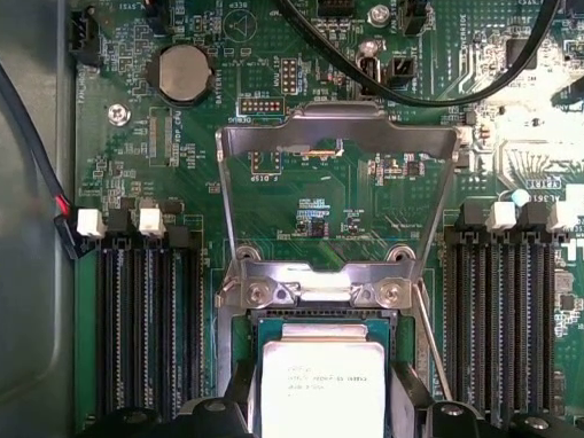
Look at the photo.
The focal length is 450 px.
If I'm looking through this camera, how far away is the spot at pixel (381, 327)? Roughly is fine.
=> around 6 in
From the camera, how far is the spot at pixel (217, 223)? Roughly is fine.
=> around 6 in
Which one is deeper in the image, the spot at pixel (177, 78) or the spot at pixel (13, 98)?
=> the spot at pixel (177, 78)
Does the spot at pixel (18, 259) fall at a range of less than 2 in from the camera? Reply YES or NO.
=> NO
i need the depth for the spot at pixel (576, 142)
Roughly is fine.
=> around 6 in
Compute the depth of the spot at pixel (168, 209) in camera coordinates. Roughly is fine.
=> around 6 in
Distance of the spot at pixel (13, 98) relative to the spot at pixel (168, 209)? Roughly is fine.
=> around 2 in
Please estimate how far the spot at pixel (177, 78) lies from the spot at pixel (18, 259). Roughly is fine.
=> around 3 in
